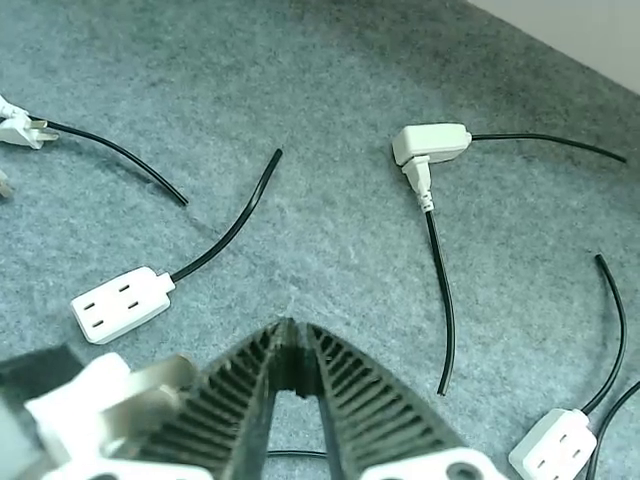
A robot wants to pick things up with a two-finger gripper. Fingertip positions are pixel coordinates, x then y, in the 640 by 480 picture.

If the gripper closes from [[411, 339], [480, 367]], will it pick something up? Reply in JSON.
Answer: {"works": true}

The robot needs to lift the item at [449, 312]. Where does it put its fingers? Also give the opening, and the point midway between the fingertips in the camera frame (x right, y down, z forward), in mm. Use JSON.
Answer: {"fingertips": [[428, 334], [467, 344]], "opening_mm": 28, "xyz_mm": [79, 67, 304]}

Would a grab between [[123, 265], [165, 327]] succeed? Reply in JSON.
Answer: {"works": true}

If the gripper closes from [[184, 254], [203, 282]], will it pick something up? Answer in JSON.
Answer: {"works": true}

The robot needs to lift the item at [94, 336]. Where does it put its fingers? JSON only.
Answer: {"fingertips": [[195, 243], [222, 273]]}

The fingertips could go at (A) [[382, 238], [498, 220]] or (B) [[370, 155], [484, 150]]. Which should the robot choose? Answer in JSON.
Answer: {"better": "B", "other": "slips"}

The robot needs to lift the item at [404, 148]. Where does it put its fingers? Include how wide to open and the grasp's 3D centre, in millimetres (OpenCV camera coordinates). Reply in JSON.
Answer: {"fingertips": [[400, 199], [442, 196]], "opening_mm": 32, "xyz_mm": [67, -31, 330]}

